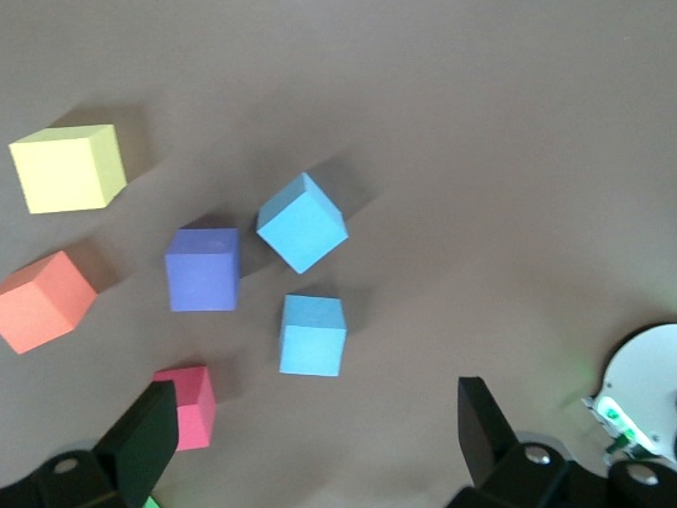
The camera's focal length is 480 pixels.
If you read the image row by row starting at the bottom edge, which of the light blue cube at (315,326) or the red block at (196,403) comes up first?
the red block
If the robot finishes with the light blue cube at (315,326) and moves on to the red block at (196,403), is its sideways motion in the image to the left or right?
left
When swapping the light blue cube at (315,326) and the red block at (196,403), which object travels toward the left of the frame: the light blue cube at (315,326) or the red block at (196,403)?
the light blue cube
